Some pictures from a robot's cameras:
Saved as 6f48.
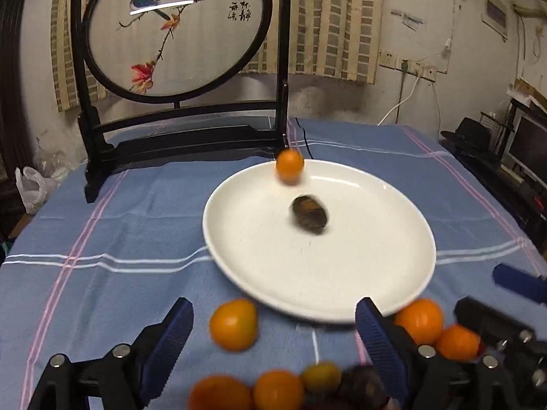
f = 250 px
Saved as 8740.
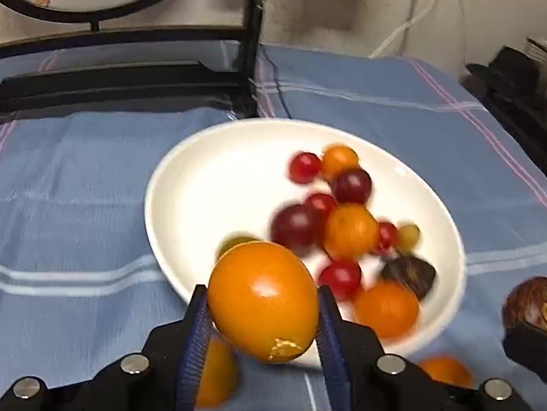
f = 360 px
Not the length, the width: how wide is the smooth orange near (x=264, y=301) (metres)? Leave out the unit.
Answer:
0.033
